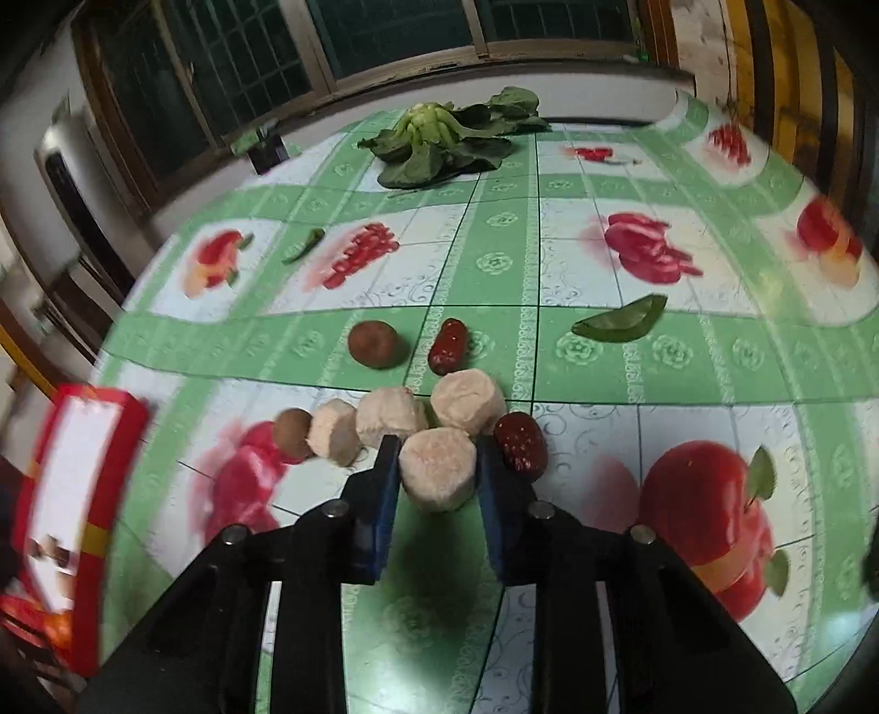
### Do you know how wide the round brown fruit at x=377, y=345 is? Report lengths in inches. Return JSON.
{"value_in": 1.1}

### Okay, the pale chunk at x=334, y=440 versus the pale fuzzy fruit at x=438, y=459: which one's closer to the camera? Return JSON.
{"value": "pale fuzzy fruit"}

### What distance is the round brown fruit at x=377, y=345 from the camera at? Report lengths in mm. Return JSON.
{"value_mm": 157}

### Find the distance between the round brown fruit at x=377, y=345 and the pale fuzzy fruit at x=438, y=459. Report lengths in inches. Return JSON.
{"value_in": 2.8}

